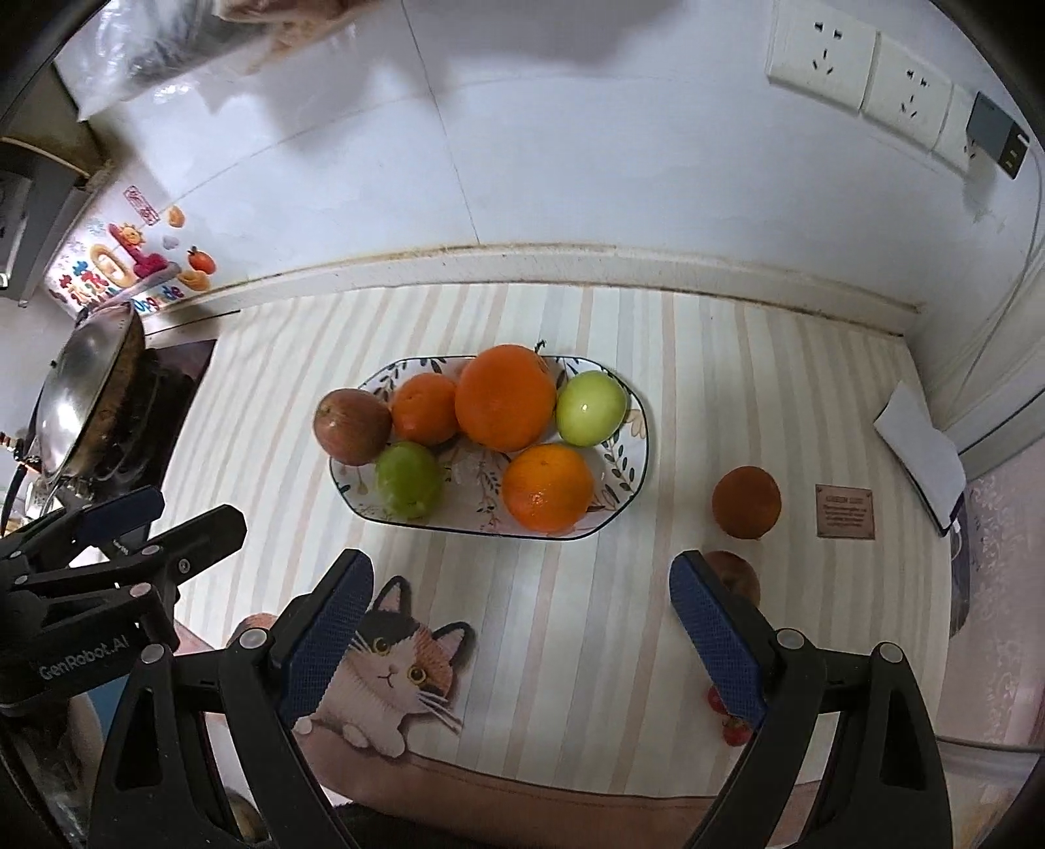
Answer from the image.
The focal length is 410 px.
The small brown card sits 27.2 cm from the camera.
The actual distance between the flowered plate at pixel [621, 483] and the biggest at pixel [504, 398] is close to 10.9 cm.
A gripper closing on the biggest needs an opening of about 7.4 cm.
